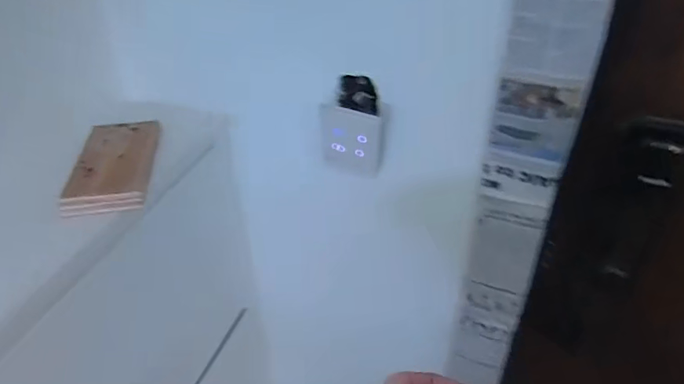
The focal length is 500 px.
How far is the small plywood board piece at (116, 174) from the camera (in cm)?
67.0
